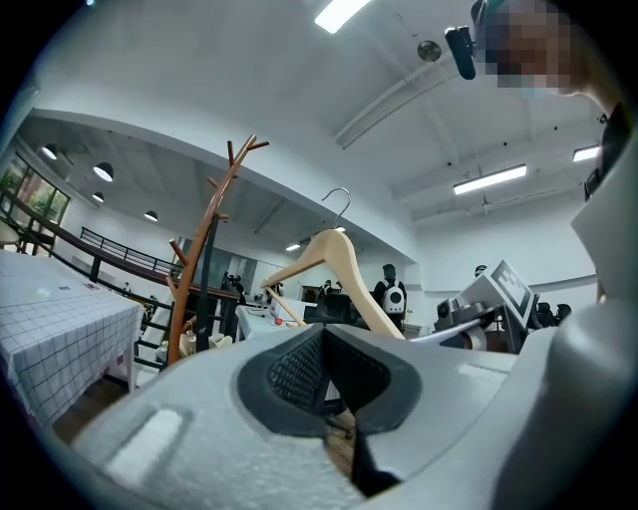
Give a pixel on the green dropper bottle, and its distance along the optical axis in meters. No green dropper bottle visible
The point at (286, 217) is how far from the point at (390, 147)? 3.31 m
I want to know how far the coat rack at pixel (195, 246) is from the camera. 0.38 m
